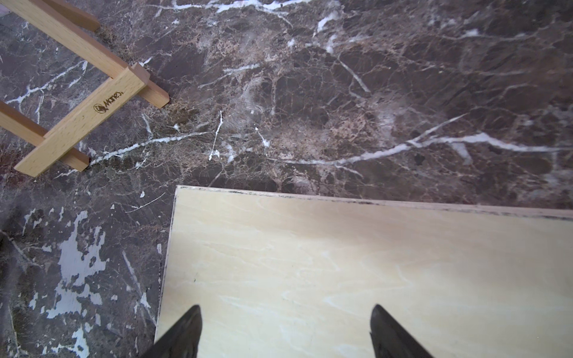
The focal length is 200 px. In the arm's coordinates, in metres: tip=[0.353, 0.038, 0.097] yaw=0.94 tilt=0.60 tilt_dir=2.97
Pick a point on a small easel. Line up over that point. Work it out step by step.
Small easel: at (52, 15)
Where the gripper would land: (314, 247)
Offset right in the image ≈ -0.214 m
Offset up in the image ≈ 0.188 m
Image right, in the arm's axes = (cos(yaw), sin(yaw)) = (cos(0.94), sin(0.94)) = (0.590, 0.808)
Image up, in the arm's axes = (-sin(yaw), cos(yaw)) = (-0.808, 0.590)
Move = offset right × image right + offset up × image up = -0.214 × (0.590, 0.808) + 0.188 × (-0.808, 0.590) = (-0.278, -0.062) m
New position = tip + move = (0.353, 0.038) + (-0.278, -0.062) = (0.075, -0.024) m
Length of the move = √((-0.278)² + (-0.062)²) = 0.285 m
Lined up to begin with (within 0.02 m)? 0.285 ≥ 0.02, so no
